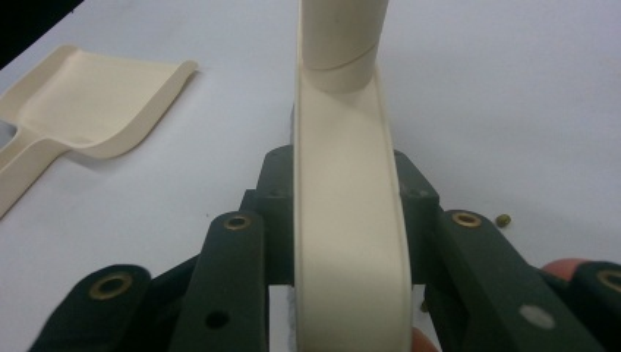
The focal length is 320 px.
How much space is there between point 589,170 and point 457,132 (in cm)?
5.9

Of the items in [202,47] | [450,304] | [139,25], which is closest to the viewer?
[450,304]

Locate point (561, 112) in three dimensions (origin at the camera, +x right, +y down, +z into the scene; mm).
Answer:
(129, -33, 162)

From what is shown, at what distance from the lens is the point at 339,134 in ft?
0.285

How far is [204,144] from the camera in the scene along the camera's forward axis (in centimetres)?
21.5

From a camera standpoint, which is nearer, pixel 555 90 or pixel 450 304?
pixel 450 304

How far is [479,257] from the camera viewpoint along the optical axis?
2.40 inches

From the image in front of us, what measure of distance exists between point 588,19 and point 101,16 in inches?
18.01

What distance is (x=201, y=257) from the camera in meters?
0.063

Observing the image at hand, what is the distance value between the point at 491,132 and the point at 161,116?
221 mm

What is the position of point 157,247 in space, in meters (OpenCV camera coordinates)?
(-0.087, 0.041, 0.181)

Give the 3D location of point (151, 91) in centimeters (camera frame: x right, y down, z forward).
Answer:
(-13.0, -6.9, 26.0)

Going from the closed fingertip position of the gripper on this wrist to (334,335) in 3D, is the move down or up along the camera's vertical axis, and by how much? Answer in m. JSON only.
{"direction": "down", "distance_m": 0.026}

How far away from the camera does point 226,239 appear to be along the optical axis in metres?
0.068

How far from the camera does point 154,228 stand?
18.9 centimetres

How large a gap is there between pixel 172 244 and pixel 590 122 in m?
0.227

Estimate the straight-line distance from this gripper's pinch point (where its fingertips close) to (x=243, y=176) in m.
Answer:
0.094

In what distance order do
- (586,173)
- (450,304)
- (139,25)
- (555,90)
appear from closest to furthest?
(450,304)
(586,173)
(555,90)
(139,25)

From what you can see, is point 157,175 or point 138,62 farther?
point 138,62

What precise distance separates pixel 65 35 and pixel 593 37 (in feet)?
1.606

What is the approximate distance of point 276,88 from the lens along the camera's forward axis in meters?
0.227

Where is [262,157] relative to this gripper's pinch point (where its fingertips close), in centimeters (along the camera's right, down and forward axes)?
(-3.8, -1.8, 8.4)

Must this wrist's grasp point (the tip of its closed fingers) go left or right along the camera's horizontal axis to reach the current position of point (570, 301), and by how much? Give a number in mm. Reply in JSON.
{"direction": "right", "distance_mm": 41}

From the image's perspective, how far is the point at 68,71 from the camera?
12.18 inches

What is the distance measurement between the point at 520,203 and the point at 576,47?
0.110 metres

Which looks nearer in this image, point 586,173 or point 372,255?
point 372,255

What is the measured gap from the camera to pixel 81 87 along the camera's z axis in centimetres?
29.0
